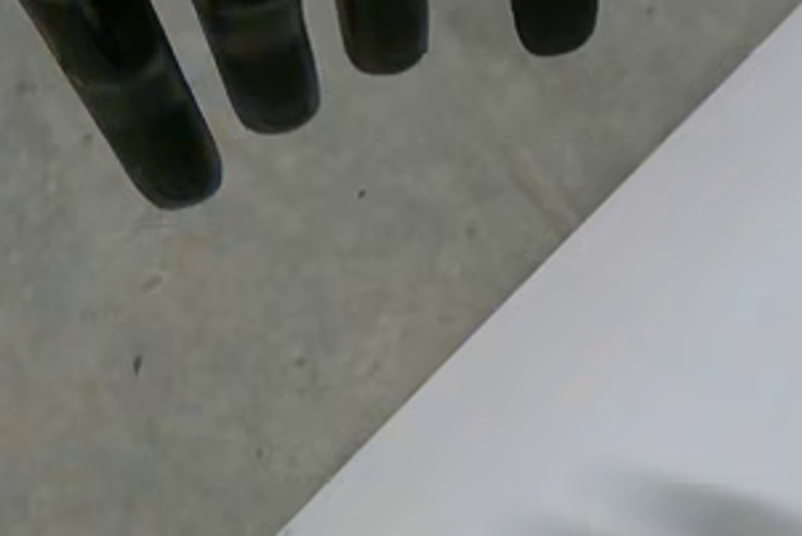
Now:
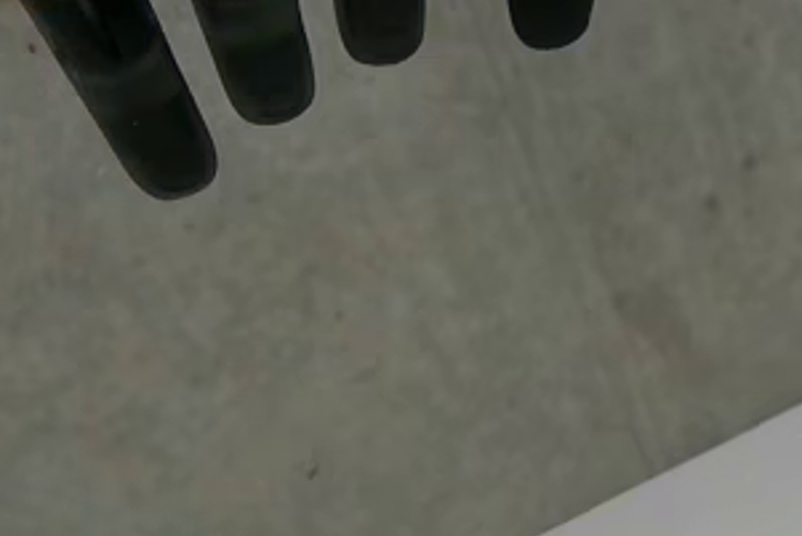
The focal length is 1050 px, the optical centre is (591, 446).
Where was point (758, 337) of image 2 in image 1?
[636, 22]
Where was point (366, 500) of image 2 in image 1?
[221, 377]
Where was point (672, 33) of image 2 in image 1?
out of view
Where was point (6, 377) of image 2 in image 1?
out of view
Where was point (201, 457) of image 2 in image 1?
out of view
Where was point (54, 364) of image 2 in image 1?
out of view
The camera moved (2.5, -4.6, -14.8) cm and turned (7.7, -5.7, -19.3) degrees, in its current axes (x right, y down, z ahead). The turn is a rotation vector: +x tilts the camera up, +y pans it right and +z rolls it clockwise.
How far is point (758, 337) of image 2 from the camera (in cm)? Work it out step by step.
Match in image 1: (636, 22)
Lens distortion: small
With the camera's turn undone = (636, 22) rotated by (-7.7, 5.7, 19.3) degrees = (847, 225)
Disparity in y = 225 - 337 = -112 px
Pixels from centre = 225 - 446 = -221 px
Depth = (focal length · move down - pixels from centre · move ahead) / disparity = (1050 · (-4.6) - (-221) · (-14.8)) / (-112) = (-4830 - 3270.8) / (-112) = -8100.8 / (-112) = 72.3 cm
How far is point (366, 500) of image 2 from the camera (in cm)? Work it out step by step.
Match in image 1: (221, 377)
Lens distortion: small
With the camera's turn undone = (221, 377) rotated by (-7.7, 5.7, 19.3) degrees = (354, 418)
Disparity in y = 418 - 500 = -82 px
Pixels from centre = 418 - 446 = -28 px
Depth = (focal length · move down - pixels from centre · move ahead) / disparity = (1050 · (-4.6) - (-28) · (-14.8)) / (-82) = (-4830 - 414.4) / (-82) = -5244.4 / (-82) = 64.0 cm
